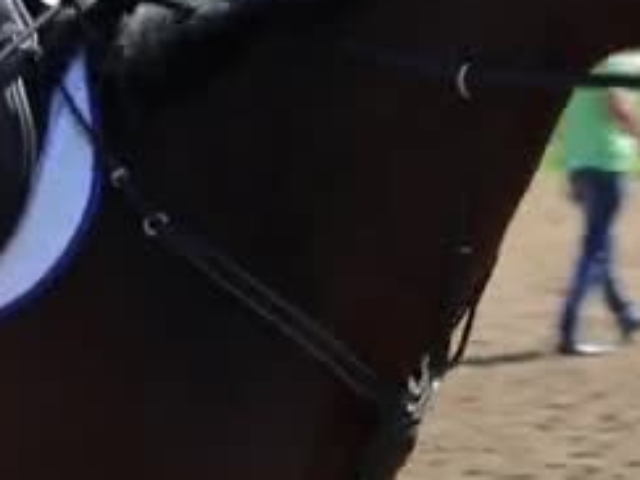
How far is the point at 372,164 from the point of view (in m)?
9.80

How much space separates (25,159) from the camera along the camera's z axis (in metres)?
9.67

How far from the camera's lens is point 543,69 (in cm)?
959

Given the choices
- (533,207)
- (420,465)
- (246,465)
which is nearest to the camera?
(246,465)

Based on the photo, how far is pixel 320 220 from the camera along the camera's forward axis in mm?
9825

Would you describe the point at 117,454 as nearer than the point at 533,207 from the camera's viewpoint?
Yes

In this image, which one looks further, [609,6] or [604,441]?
[604,441]

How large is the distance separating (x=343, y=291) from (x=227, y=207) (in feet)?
0.89

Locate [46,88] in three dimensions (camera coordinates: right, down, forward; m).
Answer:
(-0.50, -0.28, 9.92)

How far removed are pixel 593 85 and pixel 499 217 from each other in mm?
376

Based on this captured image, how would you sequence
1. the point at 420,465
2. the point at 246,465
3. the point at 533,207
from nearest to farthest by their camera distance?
the point at 246,465, the point at 420,465, the point at 533,207

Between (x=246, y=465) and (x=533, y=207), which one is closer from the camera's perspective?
(x=246, y=465)

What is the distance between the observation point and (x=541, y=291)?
142 feet

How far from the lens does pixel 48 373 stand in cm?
957

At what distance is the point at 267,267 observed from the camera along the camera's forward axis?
9759mm

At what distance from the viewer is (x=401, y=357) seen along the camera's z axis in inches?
385

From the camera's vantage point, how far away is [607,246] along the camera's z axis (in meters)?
34.2

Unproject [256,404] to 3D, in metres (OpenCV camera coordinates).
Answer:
(-0.11, 0.29, 9.51)

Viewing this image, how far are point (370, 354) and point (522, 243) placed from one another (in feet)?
145

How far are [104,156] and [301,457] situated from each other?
0.73 meters

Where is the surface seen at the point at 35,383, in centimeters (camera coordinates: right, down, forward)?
(-50, 25, 958)

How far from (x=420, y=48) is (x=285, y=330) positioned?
580 mm

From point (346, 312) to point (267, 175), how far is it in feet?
1.02
